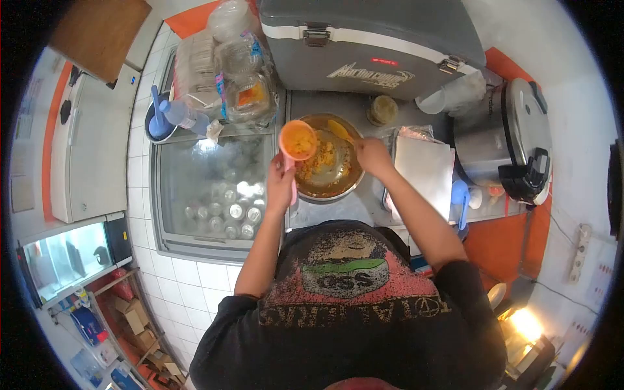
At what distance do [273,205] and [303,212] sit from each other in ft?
0.688

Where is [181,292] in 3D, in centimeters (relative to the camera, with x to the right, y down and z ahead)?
(-137.8, 103.9, 149.5)

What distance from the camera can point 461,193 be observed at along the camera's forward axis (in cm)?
63.8

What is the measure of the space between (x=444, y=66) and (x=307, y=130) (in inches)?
14.79

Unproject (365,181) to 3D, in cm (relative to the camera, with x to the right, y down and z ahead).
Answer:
(16.2, -3.0, 66.6)

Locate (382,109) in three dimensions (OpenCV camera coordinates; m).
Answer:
(0.203, -0.250, 0.563)

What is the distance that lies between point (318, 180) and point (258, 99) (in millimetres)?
310

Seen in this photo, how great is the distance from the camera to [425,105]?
0.626 metres

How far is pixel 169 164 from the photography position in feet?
2.197

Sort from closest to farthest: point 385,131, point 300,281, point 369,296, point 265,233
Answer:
point 369,296 → point 300,281 → point 265,233 → point 385,131

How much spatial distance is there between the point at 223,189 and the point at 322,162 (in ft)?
1.581

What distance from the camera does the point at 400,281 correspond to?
0.771 feet

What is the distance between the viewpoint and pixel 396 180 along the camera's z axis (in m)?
0.392

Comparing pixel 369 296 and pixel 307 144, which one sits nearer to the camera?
pixel 369 296

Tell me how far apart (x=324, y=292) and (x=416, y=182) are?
53.9 centimetres

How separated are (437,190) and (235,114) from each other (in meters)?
0.721

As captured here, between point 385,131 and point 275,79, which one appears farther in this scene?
point 385,131

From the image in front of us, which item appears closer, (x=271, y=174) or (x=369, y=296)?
(x=369, y=296)

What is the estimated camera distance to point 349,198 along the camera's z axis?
0.660 metres

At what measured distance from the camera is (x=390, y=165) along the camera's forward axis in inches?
15.99

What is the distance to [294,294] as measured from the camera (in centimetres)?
24.0

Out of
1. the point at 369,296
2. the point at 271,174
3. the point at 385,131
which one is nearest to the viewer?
the point at 369,296

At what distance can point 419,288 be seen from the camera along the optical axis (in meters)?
0.220
